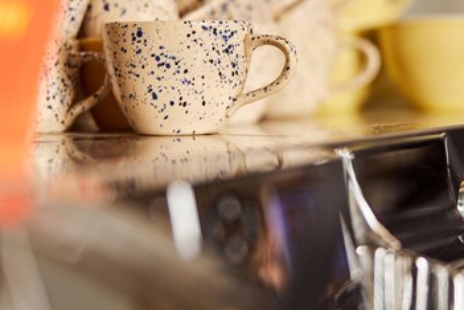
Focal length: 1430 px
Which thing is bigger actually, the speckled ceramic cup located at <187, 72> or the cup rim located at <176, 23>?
The speckled ceramic cup

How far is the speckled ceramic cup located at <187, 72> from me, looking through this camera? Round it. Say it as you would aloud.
Thirty-one inches

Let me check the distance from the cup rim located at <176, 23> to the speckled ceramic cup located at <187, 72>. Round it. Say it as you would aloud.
One inch

